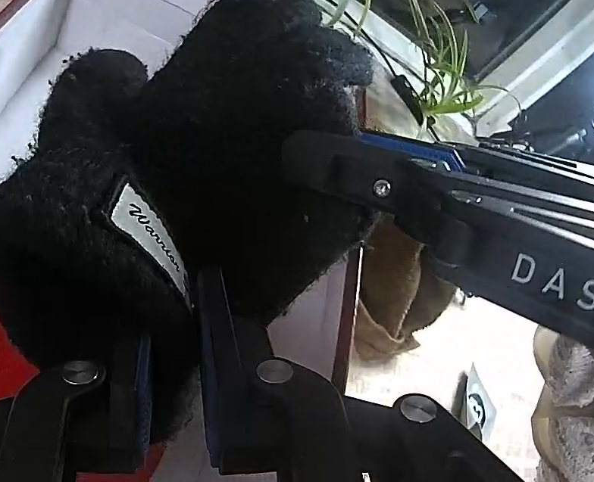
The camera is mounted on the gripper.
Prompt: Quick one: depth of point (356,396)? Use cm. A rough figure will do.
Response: It's about 31 cm away.

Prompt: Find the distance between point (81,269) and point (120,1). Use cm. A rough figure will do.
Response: Approximately 22 cm.

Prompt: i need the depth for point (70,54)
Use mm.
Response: Estimated at 267 mm.

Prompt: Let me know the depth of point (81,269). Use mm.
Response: Roughly 85 mm from the viewpoint.

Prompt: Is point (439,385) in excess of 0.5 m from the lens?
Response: No.

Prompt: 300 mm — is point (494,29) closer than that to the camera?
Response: No.

